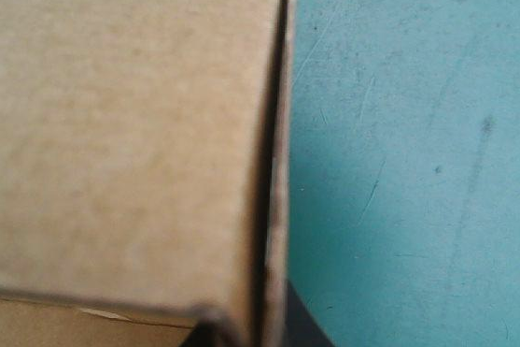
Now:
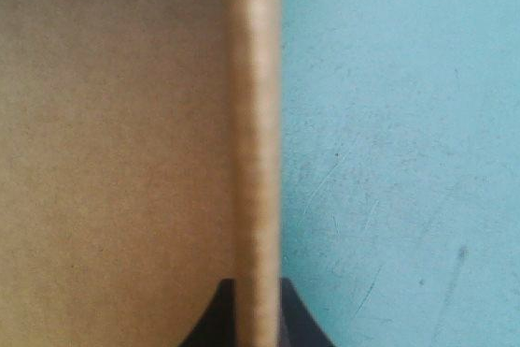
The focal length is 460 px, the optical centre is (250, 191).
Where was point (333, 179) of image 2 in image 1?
[315, 60]
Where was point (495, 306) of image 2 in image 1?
out of view
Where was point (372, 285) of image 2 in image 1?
[377, 183]
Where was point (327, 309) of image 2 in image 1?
[325, 218]
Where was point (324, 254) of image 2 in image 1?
[314, 155]
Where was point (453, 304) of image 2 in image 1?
[479, 190]
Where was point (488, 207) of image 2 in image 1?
[518, 60]
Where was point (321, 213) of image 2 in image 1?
[305, 106]
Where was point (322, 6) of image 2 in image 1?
out of view
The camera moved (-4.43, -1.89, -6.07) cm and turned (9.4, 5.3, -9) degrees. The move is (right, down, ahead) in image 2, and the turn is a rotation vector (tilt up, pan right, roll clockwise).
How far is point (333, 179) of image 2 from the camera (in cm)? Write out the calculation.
In image 1: (315, 60)
Lens distortion: small
Without the rotation = (315, 60) rotated by (-9.4, -5.3, 9) degrees = (284, 147)
Parallax in x = 284 - 333 = -49 px
Pixels from centre = 284 - 250 = 34 px
Depth = (focal length × move right - pixels from centre × move ahead) / parallax = (460 × (-4.43) - 34 × (-6.07)) / (-49) = (-2037.8 - (-206.38)) / (-49) = -1831.42 / (-49) = 37.4 cm
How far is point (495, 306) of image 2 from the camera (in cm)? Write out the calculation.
In image 1: out of view, so can't triangulate
Depth ≈ 34.0 cm
